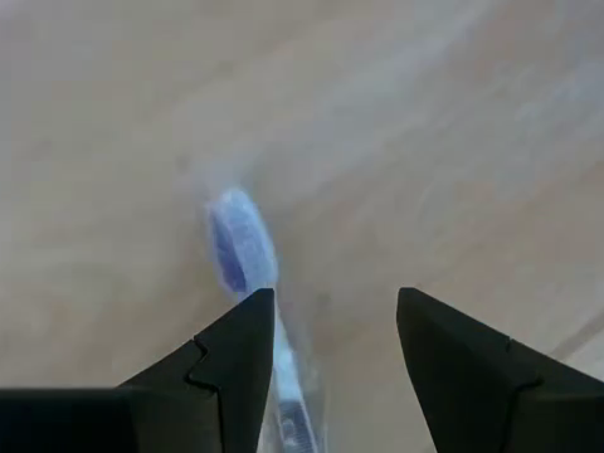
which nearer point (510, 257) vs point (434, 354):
point (434, 354)
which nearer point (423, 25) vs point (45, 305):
point (45, 305)
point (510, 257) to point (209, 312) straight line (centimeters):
10.6
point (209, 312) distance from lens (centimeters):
12.9
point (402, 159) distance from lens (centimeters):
14.0
